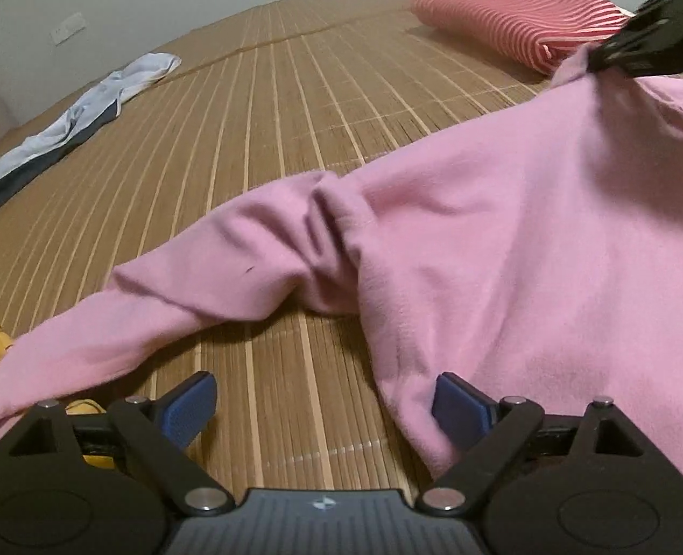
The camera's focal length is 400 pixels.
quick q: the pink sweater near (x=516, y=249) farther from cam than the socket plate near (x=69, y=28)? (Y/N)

N

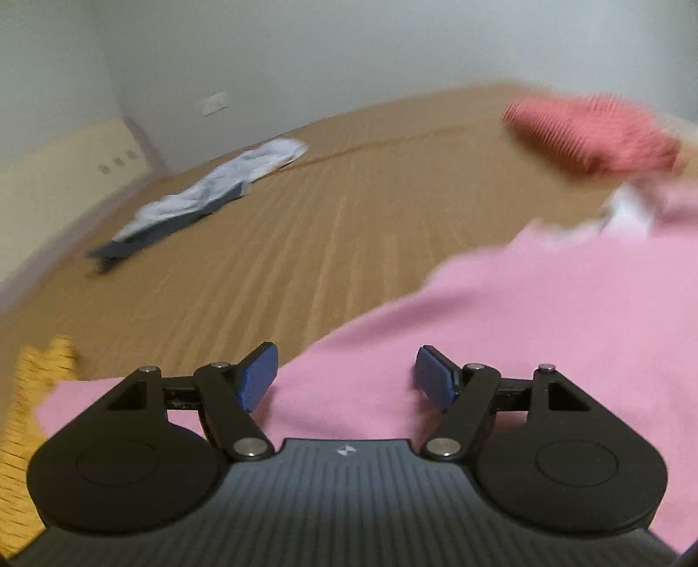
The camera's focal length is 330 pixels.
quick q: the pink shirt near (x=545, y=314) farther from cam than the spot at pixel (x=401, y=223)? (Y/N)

N

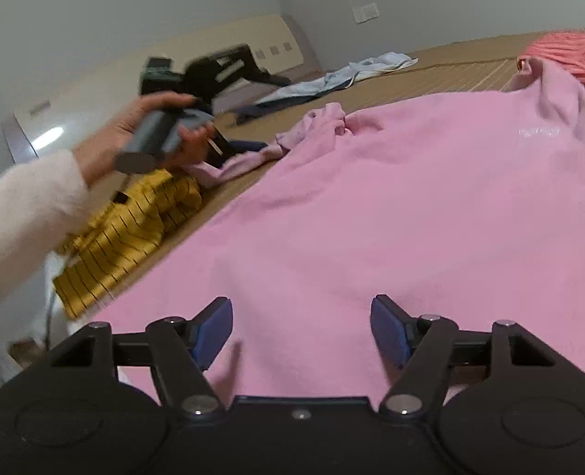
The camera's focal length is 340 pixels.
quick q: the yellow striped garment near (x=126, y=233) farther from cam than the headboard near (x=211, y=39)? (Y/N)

N

